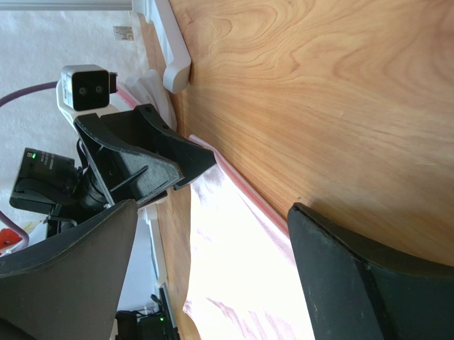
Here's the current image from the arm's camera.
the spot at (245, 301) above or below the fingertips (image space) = below
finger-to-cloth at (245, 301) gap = 13.4 cm
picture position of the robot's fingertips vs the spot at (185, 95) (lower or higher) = lower
